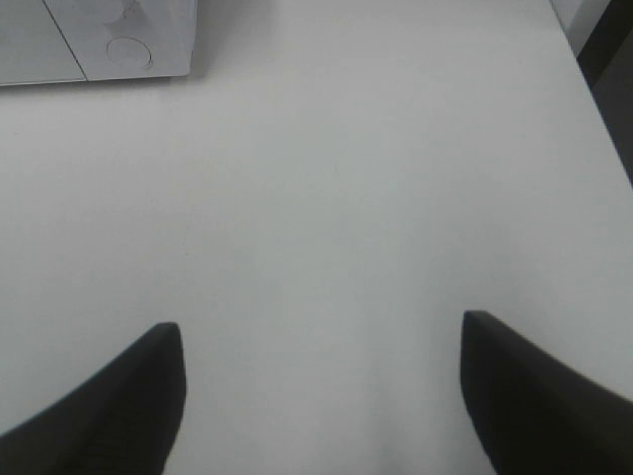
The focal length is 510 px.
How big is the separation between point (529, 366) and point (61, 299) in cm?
35.6

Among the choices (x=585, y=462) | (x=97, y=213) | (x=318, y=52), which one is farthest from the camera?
(x=318, y=52)

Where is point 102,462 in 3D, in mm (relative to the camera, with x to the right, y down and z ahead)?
(-37, 39, 90)

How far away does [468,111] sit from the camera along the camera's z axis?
0.468 metres

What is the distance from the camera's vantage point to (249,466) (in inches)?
12.80

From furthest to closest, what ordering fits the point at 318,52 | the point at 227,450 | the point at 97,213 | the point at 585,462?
the point at 318,52 > the point at 97,213 > the point at 227,450 > the point at 585,462

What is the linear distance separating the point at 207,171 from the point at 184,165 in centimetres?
2.1

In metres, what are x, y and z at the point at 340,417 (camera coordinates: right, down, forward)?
(0.016, 0.118, 0.339)

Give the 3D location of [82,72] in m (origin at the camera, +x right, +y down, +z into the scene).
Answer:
(-0.209, -0.148, 0.453)

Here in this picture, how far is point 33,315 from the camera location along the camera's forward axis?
14.44 inches

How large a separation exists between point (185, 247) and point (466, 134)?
0.264 meters

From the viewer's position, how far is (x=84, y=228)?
0.400m

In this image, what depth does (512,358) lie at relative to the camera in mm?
100

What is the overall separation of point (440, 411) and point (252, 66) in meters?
0.350

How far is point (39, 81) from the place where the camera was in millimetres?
458

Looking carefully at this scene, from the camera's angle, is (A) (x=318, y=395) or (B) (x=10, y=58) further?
(B) (x=10, y=58)

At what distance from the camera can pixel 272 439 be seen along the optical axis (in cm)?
33.2

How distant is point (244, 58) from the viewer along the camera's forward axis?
495 mm

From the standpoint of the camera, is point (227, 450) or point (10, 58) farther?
point (10, 58)

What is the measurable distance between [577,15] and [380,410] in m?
0.406

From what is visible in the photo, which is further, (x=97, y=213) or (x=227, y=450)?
(x=97, y=213)

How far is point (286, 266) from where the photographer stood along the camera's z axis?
389 millimetres

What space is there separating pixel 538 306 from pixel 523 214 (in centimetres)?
7.8
